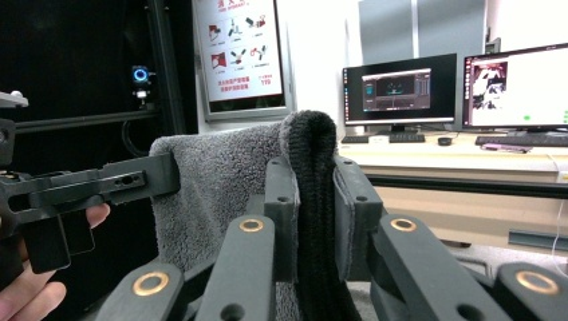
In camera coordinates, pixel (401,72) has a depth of 164.5 cm.
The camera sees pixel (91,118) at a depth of 126.9 cm.
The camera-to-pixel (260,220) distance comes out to 7.2 cm.
